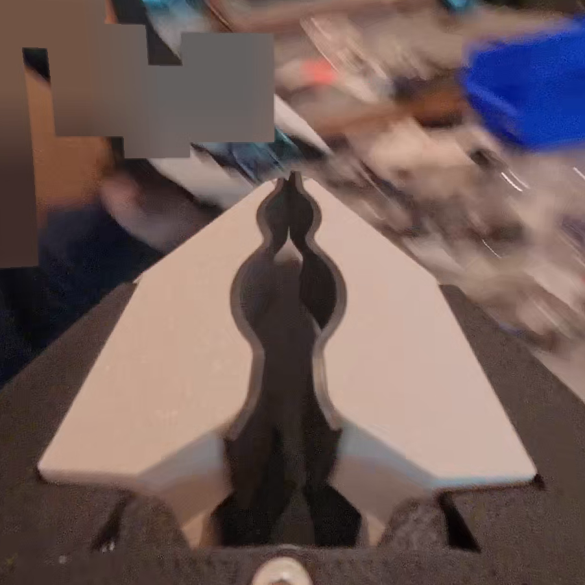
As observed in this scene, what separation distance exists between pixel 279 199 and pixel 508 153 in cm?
56.6

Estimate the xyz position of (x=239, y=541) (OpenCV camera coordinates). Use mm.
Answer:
(-26, 120, 275)

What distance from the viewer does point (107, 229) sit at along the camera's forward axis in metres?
0.432

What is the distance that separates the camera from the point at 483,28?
3.478 feet

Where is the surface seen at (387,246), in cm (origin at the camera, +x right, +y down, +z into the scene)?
(1.9, -1.0, 10.5)

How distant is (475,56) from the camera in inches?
26.96

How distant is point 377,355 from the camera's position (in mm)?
82

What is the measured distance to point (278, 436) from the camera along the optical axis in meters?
0.320

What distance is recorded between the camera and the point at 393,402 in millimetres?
75

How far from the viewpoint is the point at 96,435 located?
7.0 cm

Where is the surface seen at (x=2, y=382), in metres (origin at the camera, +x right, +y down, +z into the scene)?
(-0.191, 0.056, 0.352)

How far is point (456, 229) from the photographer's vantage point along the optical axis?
468mm

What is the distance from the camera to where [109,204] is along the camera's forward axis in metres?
0.381
